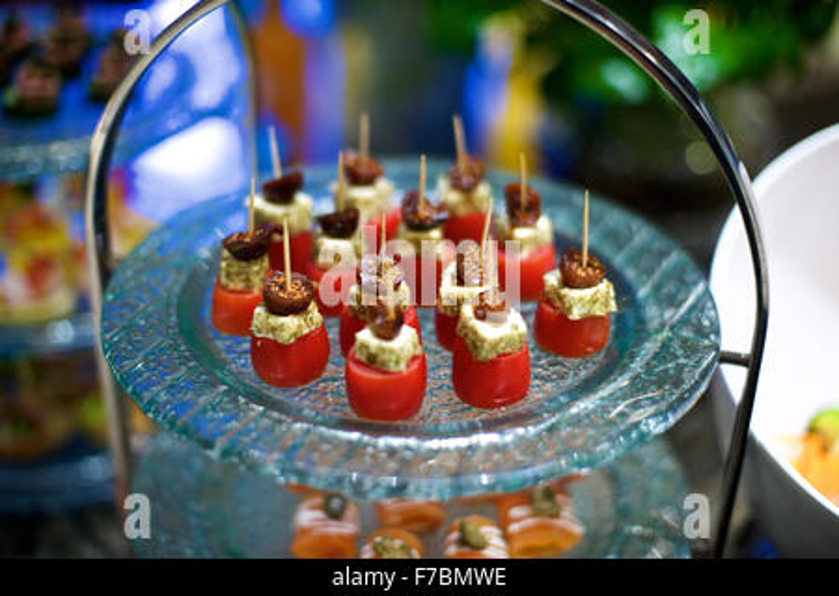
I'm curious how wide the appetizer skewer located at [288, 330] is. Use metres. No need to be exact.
Approximately 0.03 metres.

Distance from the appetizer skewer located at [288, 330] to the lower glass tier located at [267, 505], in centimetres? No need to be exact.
Approximately 16 centimetres.

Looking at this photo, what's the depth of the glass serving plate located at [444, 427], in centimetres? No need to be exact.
Approximately 52 centimetres.

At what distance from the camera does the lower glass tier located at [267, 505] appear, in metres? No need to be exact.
Approximately 0.67 metres.

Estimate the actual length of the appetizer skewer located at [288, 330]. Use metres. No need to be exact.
Approximately 0.07 metres.

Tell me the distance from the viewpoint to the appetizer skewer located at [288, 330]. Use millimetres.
Approximately 547 millimetres.

